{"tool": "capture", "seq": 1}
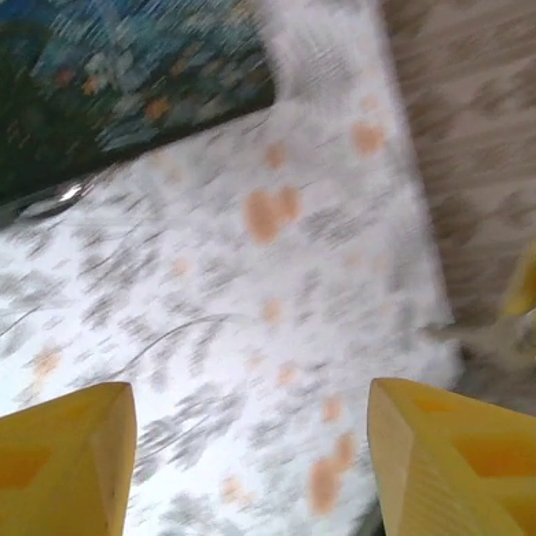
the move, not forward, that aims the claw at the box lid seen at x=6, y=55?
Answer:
Aligning the claw with the box lid seen at x=6, y=55 in the gripper's frame takes 7.1 cm to the left and 4.4 cm up.
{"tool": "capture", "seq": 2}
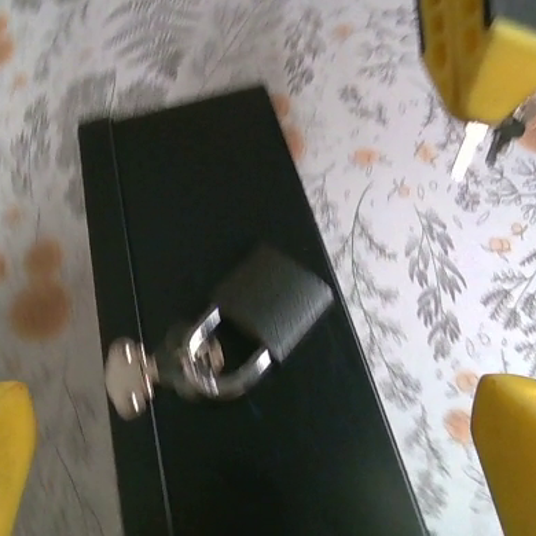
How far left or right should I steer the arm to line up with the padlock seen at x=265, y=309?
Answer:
Relative to the jaws, the side-to-side position of the padlock seen at x=265, y=309 is 0.5 cm to the right.
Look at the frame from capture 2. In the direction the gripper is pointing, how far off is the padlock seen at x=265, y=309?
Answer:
Ignoring sideways offset, the padlock seen at x=265, y=309 is ahead of the fingertips along the approach axis by 6.9 cm.
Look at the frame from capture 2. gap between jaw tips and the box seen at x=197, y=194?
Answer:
The gap between the jaw tips and the box seen at x=197, y=194 is about 12.3 cm.
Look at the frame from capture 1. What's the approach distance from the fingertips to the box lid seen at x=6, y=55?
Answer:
The remaining forward travel before the fingers are even with the box lid seen at x=6, y=55 is 8.8 cm.
